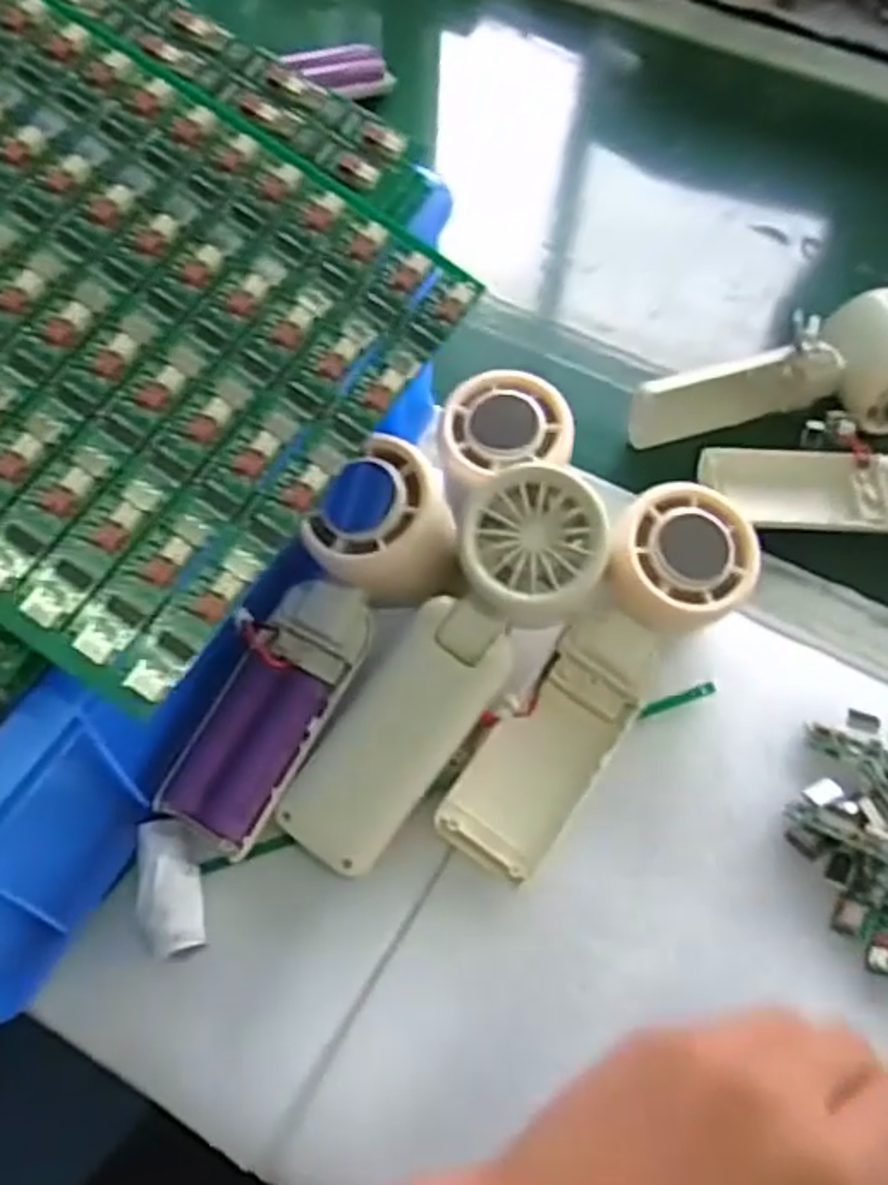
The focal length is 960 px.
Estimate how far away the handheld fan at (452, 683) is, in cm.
36.4
